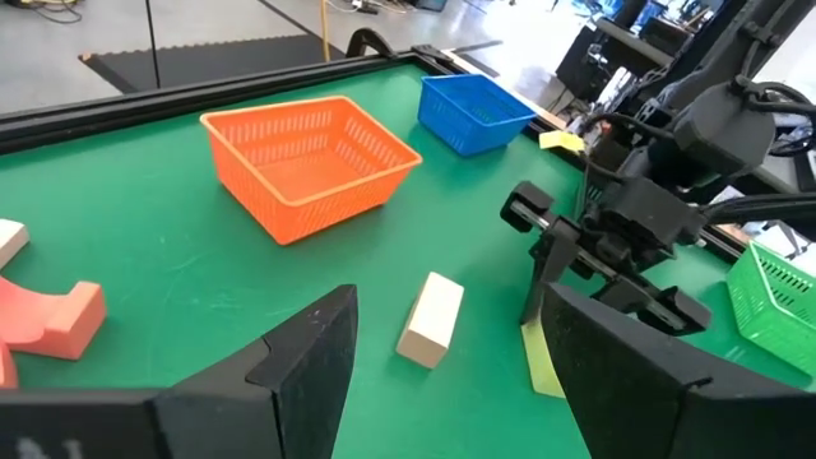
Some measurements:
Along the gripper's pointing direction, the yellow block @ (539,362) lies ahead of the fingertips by 17.8 cm.
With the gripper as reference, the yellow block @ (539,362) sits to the right.
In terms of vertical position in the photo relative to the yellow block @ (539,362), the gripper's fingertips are further up.
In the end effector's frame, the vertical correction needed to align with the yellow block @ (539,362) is 15.4 cm down.
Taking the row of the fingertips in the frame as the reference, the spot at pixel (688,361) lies below it.
